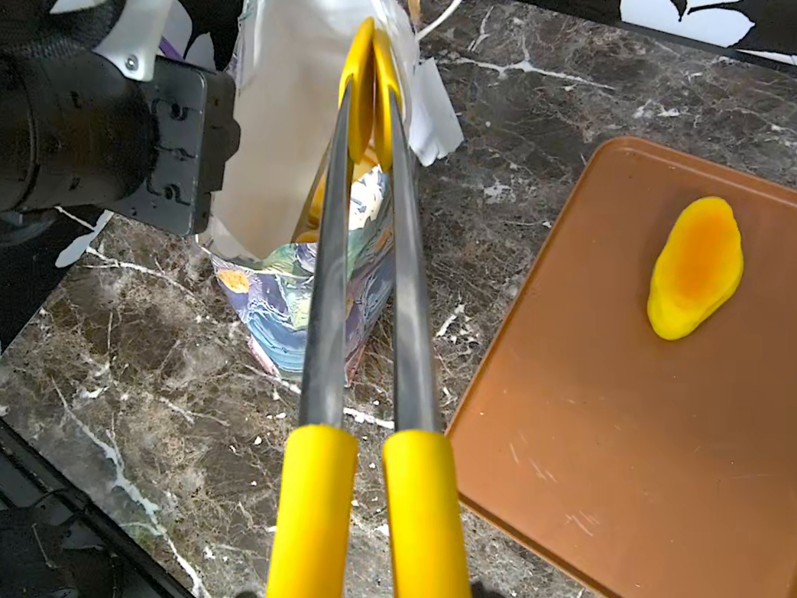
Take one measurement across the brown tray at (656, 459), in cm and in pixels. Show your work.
Actual size ≈ 37.9 cm
Edge pixels: (602, 593), (742, 173)
Size in pixels = sqrt((742 - 602)^2 + (593 - 173)^2) = 443 px
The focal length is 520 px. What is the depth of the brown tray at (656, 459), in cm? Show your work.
Distance from the camera = focal length * actual size / size in pixels = 520 * 37.9 / 443 = 44.5 cm
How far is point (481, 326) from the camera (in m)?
0.489
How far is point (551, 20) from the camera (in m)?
0.609
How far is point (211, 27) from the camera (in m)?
0.709
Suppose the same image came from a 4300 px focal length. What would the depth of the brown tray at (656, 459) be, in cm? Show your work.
Distance from the camera = focal length * actual size / size in pixels = 4300 * 37.9 / 443 = 367.9 cm
